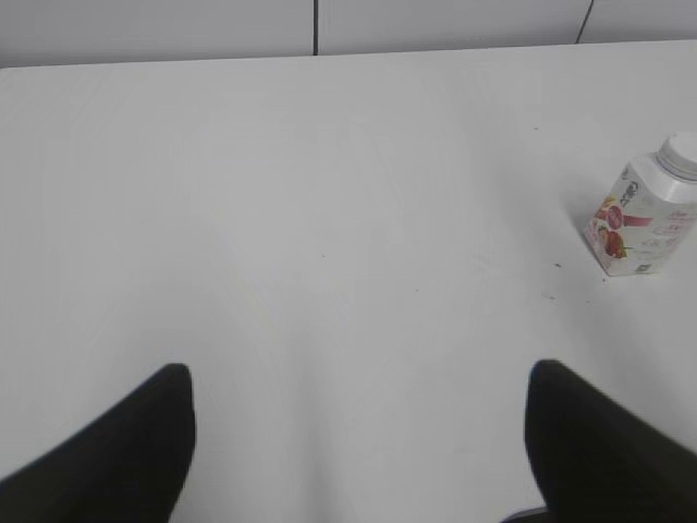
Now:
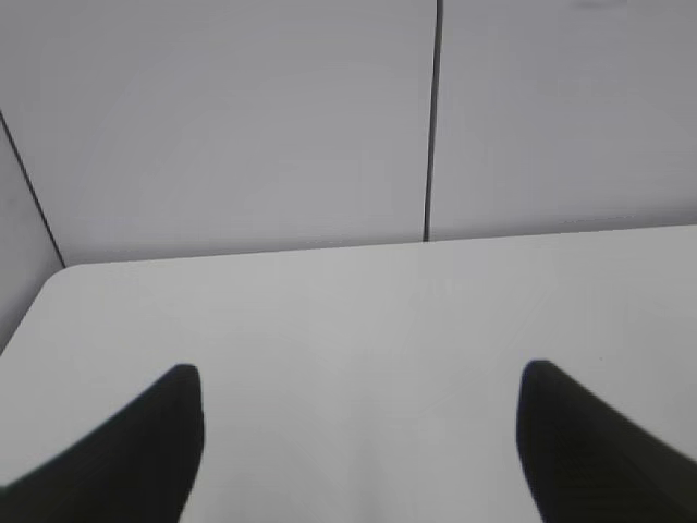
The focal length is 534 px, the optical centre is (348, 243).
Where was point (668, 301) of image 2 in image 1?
[488, 106]
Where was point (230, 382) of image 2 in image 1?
[161, 151]
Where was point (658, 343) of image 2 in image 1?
[474, 130]
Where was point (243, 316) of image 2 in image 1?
[169, 110]
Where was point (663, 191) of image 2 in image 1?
[508, 34]
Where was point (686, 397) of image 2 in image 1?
[482, 159]
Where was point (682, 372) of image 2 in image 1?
[484, 146]
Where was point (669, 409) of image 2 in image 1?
[469, 165]
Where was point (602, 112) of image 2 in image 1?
out of view
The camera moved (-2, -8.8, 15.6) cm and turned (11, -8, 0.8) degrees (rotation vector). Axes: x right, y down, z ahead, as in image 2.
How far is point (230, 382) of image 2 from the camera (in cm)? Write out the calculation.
Match in image 1: (161, 151)
Lens distortion: small
Corrected for the turn = (161, 151) rotated by (-11, 8, -0.8) degrees = (243, 258)
Parallax in y = 258 − 382 = -124 px
Pixels from centre = 258 − 243 = 15 px
Depth = (focal length × move down − pixels from centre × move ahead) ÷ parallax = (534 × (-8.8) − 15 × 15.6) ÷ (-124) = (-4699.2 − 234) ÷ (-124) = -4933.2 ÷ (-124) = 39.8 cm
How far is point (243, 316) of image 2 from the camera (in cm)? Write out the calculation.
Match in image 1: (169, 110)
Lens distortion: small
Corrected for the turn = (169, 110) rotated by (-11, 8, -0.8) degrees = (252, 220)
Parallax in y = 220 − 316 = -96 px
Pixels from centre = 220 − 243 = -23 px
Depth = (focal length × move down − pixels from centre × move ahead) ÷ parallax = (534 × (-8.8) − (-23) × 15.6) ÷ (-96) = (-4699.2 − (-358.8)) ÷ (-96) = -4340.4 ÷ (-96) = 45.2 cm
